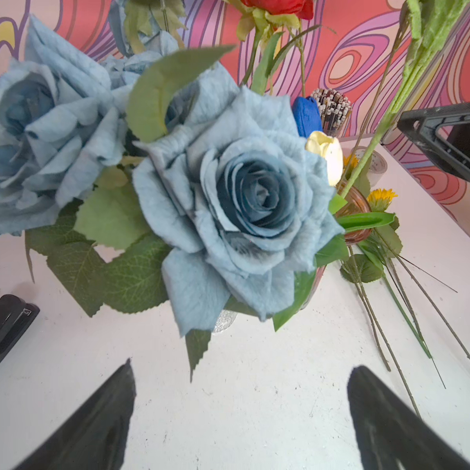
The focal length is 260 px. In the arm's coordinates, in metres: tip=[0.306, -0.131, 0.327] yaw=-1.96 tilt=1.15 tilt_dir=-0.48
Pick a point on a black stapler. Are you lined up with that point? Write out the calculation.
Black stapler: at (2, 327)
Where the gripper would land if lowered straight down: (194, 433)
Error right in the image ≈ -0.253 m
Error up in the image ≈ 0.100 m
Image right, in the arm's axes = (cos(yaw), sin(yaw)) = (cos(-1.96), sin(-1.96)) = (-0.379, -0.925)
Image up, in the arm's axes = (-sin(yaw), cos(yaw)) = (0.925, -0.379)
Move = error right × image right + error up × image up = -0.253 × (-0.379, -0.925) + 0.100 × (0.925, -0.379) = (0.188, 0.196) m
Goal = tip + move = (0.306, -0.131) + (0.188, 0.196) = (0.494, 0.065) m
Distance to move = √(0.188² + 0.196²) = 0.272 m
Lined up (within 0.02 m)? 0.272 ≥ 0.02, so no
